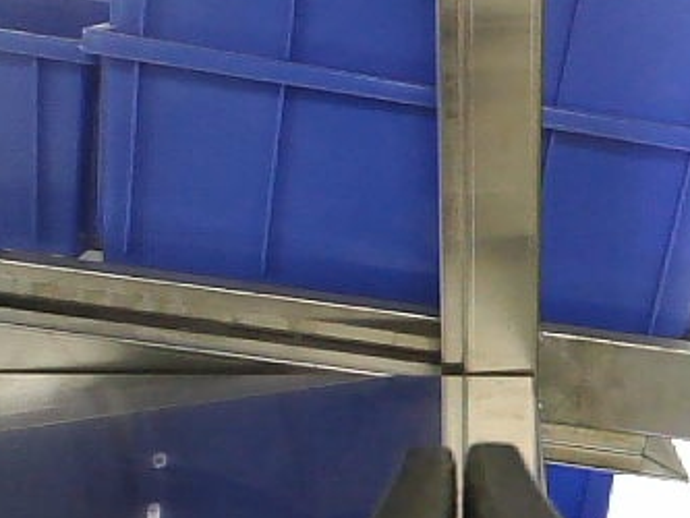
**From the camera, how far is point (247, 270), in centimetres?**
76.0 centimetres or so.

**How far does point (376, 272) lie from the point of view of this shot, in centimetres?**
I'd estimate 74.7 centimetres.

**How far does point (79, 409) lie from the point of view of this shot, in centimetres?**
Estimated at 63.3 centimetres.

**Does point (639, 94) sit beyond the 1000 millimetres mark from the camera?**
no

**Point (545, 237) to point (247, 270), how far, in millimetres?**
Roughly 219 millimetres in a straight line.

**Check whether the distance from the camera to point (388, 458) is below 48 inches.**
yes

